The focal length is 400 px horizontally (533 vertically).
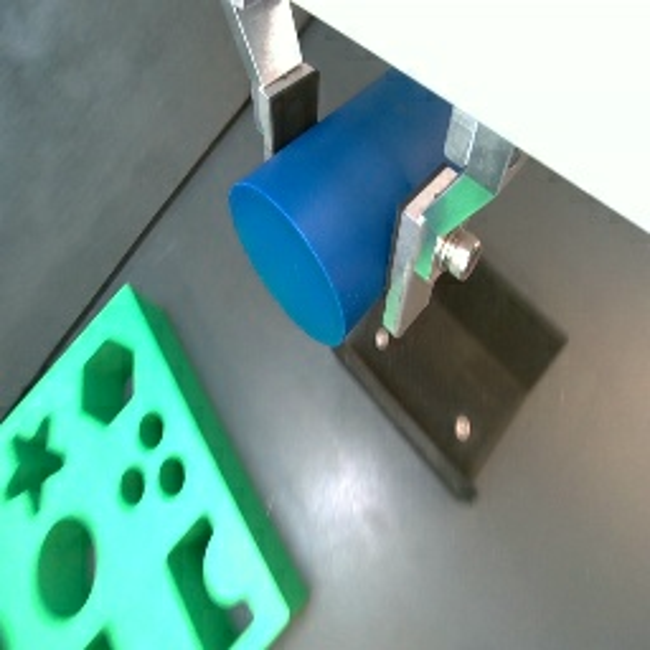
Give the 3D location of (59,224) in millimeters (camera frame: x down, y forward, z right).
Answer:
(-71, 359, -234)

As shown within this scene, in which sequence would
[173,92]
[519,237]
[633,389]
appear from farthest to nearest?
[173,92], [519,237], [633,389]

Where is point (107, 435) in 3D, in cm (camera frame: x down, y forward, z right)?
(6.1, 29.7, -15.7)

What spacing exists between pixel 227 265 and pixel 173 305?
0.06m

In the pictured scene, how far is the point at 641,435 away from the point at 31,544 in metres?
0.43

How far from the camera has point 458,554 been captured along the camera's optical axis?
0.895 feet

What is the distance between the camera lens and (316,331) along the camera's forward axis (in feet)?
0.47

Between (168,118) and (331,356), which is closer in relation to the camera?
(331,356)

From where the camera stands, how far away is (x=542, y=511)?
26.7 cm

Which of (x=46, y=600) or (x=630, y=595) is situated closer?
(x=630, y=595)

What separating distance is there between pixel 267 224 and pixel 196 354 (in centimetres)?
24.6

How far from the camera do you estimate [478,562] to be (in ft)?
0.88

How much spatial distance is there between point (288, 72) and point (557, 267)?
0.25 metres

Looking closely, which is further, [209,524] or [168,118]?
[168,118]

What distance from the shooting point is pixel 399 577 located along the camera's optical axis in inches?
10.94

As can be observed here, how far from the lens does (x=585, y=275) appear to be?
0.967 feet

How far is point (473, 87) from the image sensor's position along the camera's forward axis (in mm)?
73

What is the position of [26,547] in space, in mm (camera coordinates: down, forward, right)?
(122, 291, -215)

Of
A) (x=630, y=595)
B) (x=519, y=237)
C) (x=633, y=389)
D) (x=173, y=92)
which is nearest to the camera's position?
(x=630, y=595)

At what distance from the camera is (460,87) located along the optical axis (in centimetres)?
7.4

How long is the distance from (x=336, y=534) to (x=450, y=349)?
0.13m

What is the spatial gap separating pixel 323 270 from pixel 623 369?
0.27 meters

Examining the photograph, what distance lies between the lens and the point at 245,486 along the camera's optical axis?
0.984 feet
